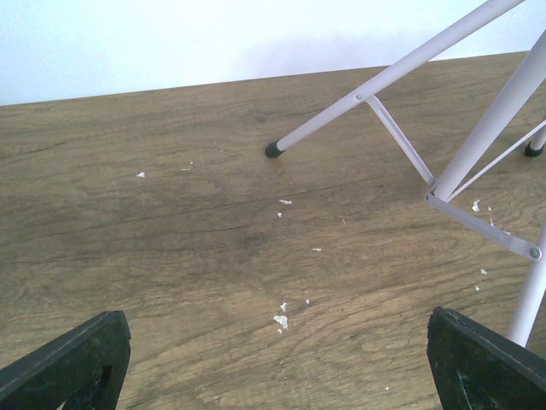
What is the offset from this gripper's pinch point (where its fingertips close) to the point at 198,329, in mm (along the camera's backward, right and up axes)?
(-225, -76, -82)

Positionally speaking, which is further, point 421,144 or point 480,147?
point 421,144

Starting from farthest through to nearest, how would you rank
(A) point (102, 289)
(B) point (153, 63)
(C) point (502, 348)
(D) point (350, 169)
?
(B) point (153, 63) > (D) point (350, 169) > (A) point (102, 289) > (C) point (502, 348)

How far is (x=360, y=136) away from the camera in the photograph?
46.6cm

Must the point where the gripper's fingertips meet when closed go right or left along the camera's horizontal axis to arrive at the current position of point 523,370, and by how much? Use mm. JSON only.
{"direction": "right", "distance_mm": 44}

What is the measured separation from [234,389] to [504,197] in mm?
387

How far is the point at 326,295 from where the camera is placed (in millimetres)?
342

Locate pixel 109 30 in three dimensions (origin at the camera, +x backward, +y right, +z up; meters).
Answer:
(-0.427, -0.215, 0.229)

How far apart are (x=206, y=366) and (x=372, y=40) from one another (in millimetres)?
505

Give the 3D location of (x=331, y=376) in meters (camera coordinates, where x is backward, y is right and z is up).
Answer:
(-0.302, 0.050, -0.153)

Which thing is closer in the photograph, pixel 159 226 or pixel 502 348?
pixel 502 348

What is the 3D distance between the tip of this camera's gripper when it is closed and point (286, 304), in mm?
249

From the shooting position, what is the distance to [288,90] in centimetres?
51.6

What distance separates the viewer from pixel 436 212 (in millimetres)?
401

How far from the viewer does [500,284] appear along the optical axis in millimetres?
354

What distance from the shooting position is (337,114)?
0.331 meters

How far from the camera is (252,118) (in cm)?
47.9

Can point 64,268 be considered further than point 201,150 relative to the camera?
No

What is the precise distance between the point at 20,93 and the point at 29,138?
0.082 meters

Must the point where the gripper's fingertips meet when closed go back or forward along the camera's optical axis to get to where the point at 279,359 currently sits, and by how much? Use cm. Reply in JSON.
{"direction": "forward", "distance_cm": 21.3}

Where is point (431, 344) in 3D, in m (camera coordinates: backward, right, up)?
(-0.093, 0.044, -0.039)

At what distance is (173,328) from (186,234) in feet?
0.335

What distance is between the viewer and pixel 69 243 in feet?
1.196

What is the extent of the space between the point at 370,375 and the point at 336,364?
32 millimetres

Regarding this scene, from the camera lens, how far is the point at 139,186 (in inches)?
16.08

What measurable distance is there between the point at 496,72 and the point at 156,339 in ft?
2.117

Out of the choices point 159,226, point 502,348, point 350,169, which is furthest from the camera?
point 350,169
